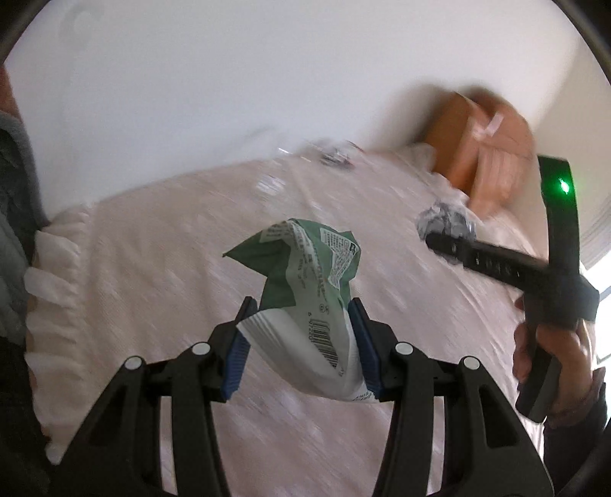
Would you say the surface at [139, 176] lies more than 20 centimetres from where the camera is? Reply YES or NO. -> YES
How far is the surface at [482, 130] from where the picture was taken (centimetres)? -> 35.3 centimetres
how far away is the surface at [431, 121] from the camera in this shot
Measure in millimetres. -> 418 millimetres
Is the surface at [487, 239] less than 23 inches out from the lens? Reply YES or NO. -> YES
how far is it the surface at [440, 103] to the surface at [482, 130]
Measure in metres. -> 0.112 metres
